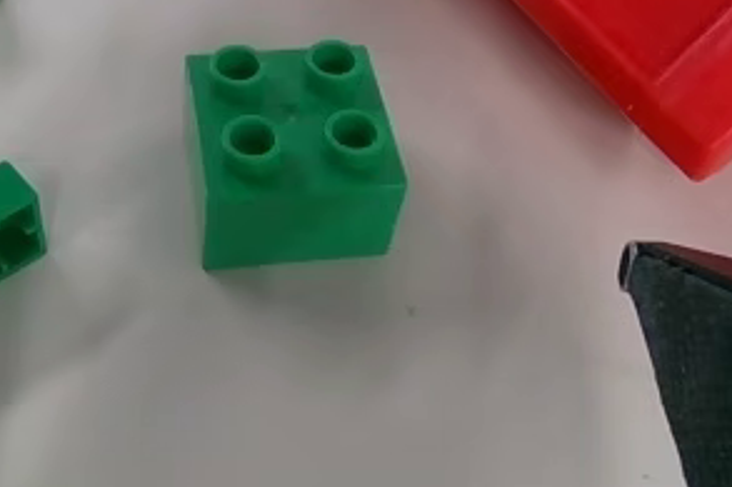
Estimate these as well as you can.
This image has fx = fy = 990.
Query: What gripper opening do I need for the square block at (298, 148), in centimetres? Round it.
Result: Roughly 3 cm.
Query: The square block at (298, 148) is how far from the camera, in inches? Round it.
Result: Roughly 6 in.
